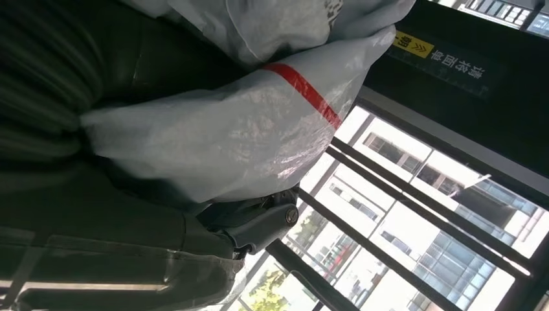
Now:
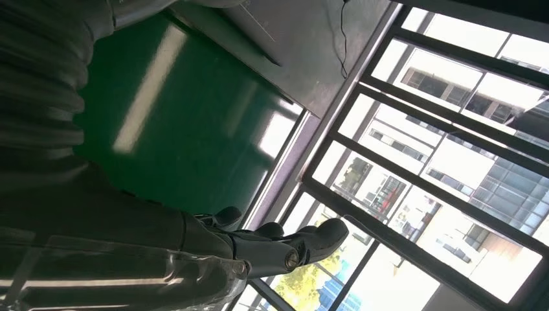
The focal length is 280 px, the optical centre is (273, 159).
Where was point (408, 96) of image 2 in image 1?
[365, 159]
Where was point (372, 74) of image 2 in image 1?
[335, 135]
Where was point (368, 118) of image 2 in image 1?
[327, 174]
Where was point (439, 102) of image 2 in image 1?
[394, 168]
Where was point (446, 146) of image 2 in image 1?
[398, 209]
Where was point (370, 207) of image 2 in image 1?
[322, 262]
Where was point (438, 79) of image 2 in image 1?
[396, 147]
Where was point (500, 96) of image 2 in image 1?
[446, 170]
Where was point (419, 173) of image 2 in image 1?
[370, 236]
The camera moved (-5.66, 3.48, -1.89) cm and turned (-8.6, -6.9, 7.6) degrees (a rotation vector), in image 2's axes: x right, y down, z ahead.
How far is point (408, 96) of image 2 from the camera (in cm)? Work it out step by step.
Same point in image 1: (365, 159)
Lens distortion: small
With the camera's turn undone = (365, 159) rotated by (8.6, 6.9, -7.6) degrees = (402, 100)
Disparity in x = 402 - 408 = -6 px, too small to triangulate
Estimated depth ≈ 225.2 cm
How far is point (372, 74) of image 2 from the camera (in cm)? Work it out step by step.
Same point in image 1: (335, 135)
Lens distortion: small
With the camera's turn undone = (335, 135) rotated by (8.6, 6.9, -7.6) degrees = (367, 79)
Disparity in x = 367 - 372 = -5 px, too small to triangulate
Estimated depth ≈ 240.0 cm
